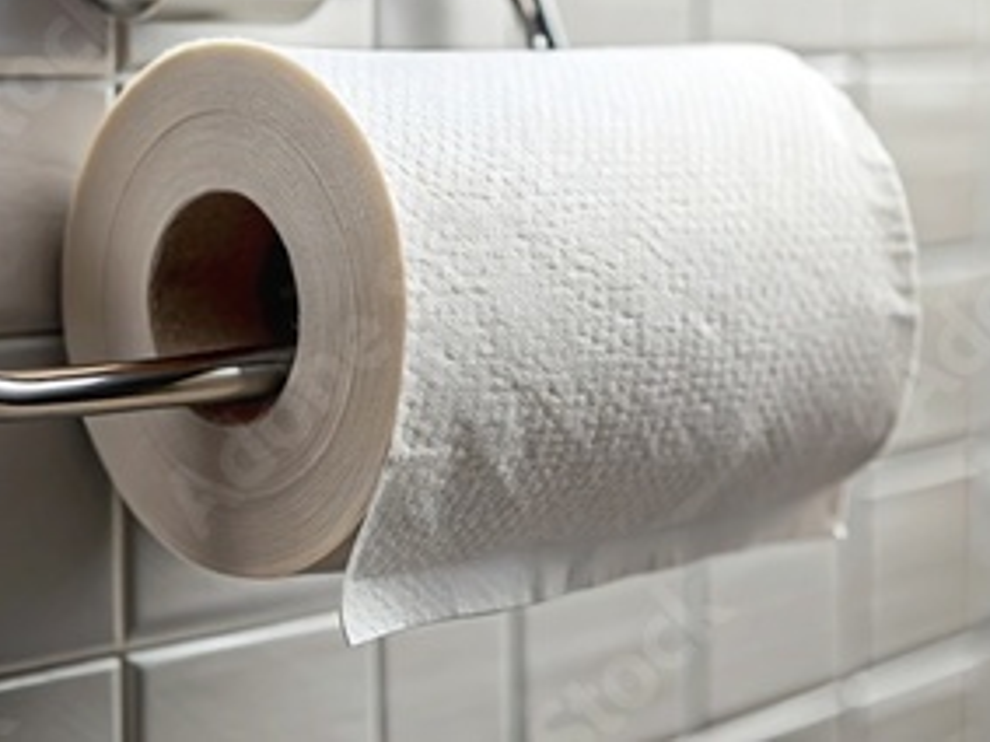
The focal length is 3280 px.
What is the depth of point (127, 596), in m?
0.643
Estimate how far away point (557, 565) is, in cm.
63.1
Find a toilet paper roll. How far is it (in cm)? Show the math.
Position in the image: (491, 309)
Edges: (71, 316), (911, 309)
Size in the image = sqrt((911 - 71)^2 + (316 - 309)^2) = 840 px
True size ≈ 15.4 cm
Distance from the camera = focal length * true size / size in the image = 3280 * 15.4 / 840 = 60.1 cm
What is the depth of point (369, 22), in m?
0.680
